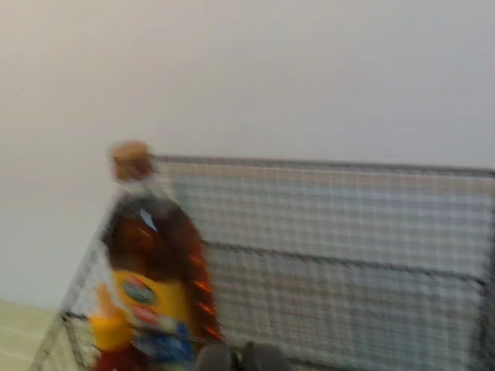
Q1. Would you say the tan cap seen at x=133, y=158 is narrower than 0.07 meters? Reply YES or NO.
A1. YES.

Q2. To sit in the horizontal centre of the image, should the tan cap seen at x=133, y=158 move right or left?
A2. Right.

Q3. If someone slid the tan cap seen at x=133, y=158 over to the tall bottle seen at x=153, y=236, would it travel up or down in the frame?
A3. Down.

Q4. State which way the tall bottle must move sideways for it to be horizontally centred in the photo.
A4. Right.

